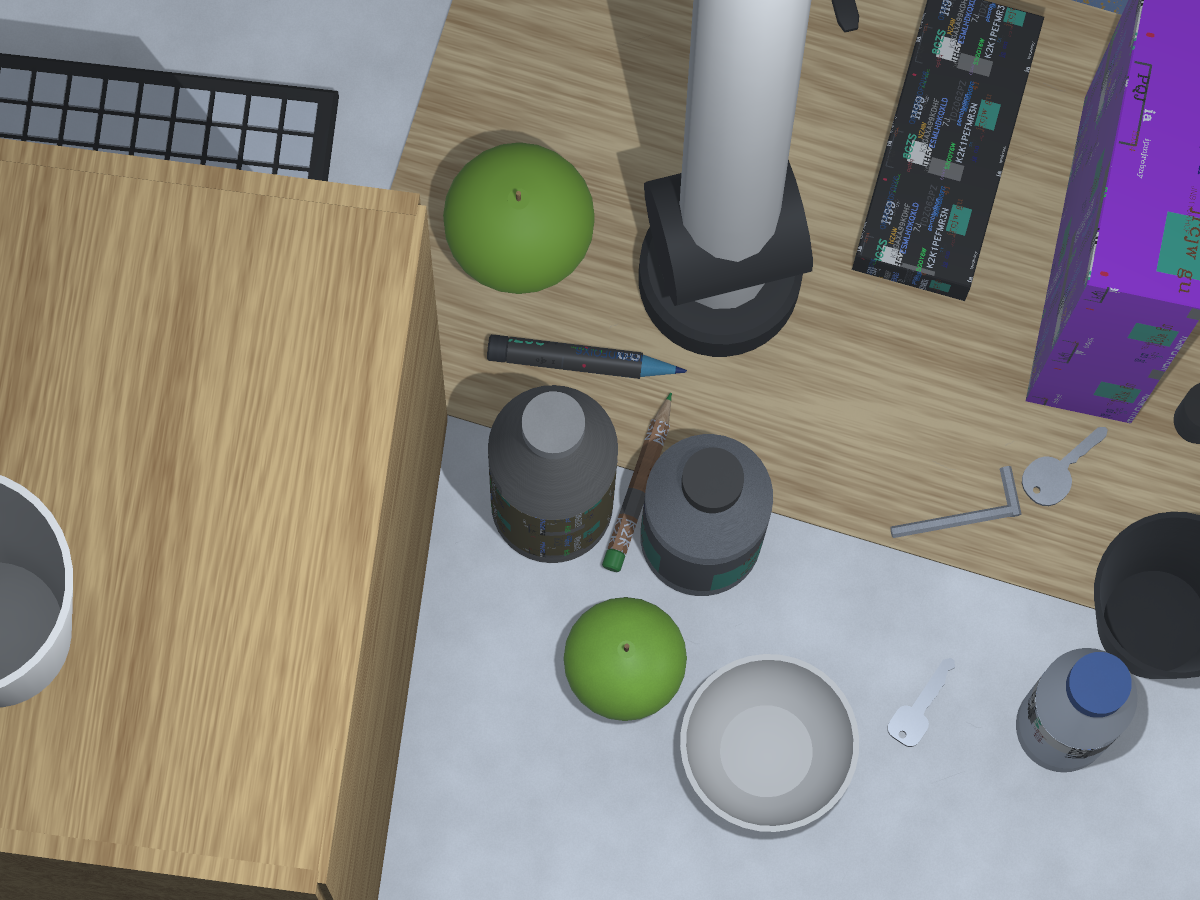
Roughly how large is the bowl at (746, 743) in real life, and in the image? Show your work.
True size ≈ 9.0 cm
Opposite edges: (680, 743), (858, 743)
Size in pixels = 858 - 680 = 178 px
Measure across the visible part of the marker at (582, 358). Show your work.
True size ≈ 10.4 cm
Opposite edges: (488, 347), (686, 371)
Size in pixels = √((686 - 488)² + (371 - 347)²) = 199 px
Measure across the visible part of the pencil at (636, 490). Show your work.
True size ≈ 9.9 cm
Opposite edges: (610, 570), (670, 393)
Size in pixels = √((670 - 610)² + (570 - 393)²) = 187 px
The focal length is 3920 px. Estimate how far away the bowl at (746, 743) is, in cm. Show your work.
Distance from the camera = focal length · true size / size in pixels = 3920 · 9.0 / 178 = 198.2 cm
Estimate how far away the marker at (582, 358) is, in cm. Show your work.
Distance from the camera = focal length · true size / size in pixels = 3920 · 10.4 / 199 = 204.9 cm
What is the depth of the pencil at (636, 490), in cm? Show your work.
Distance from the camera = focal length · true size / size in pixels = 3920 · 9.9 / 187 = 207.5 cm
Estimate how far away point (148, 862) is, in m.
1.592
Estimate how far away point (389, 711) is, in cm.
187.4
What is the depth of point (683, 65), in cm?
209.1
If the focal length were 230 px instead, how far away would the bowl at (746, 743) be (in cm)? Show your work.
Distance from the camera = focal length · true size / size in pixels = 230 · 9.0 / 178 = 11.6 cm
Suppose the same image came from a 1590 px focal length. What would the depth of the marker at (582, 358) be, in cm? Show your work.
Distance from the camera = focal length · true size / size in pixels = 1590 · 10.4 / 199 = 83.1 cm
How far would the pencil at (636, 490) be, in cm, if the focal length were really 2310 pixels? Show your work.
Distance from the camera = focal length · true size / size in pixels = 2310 · 9.9 / 187 = 122.3 cm
